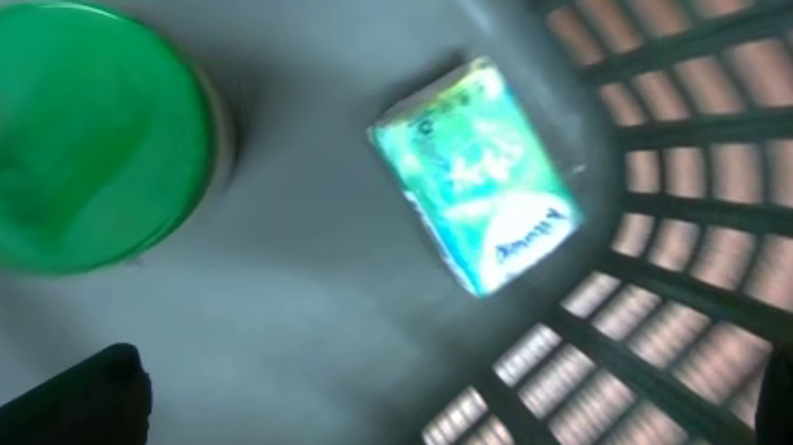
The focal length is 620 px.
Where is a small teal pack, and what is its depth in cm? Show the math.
Position in the image: (455, 137)
Opposite edges: (425, 89), (532, 263)
Size in pixels = sqrt((532 - 425)^2 + (263 - 89)^2) = 204 px
True size: about 7.5 cm
Depth = focal length * true size / size in pixels = 620 * 7.5 / 204 = 22.8 cm
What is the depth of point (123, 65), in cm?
13.7
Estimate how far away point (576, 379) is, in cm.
20.1
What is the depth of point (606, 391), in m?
0.188
